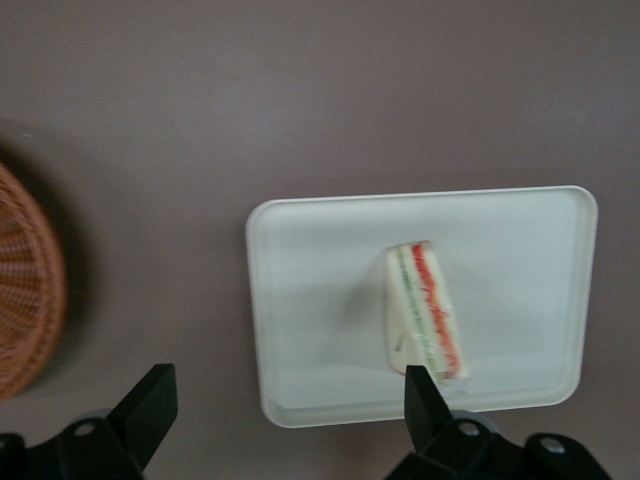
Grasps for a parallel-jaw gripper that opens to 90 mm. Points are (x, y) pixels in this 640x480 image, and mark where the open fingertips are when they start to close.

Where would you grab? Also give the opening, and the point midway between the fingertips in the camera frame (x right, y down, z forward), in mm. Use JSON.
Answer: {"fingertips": [[419, 373], [473, 326]], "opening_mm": 67, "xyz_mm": [117, 99, 366]}

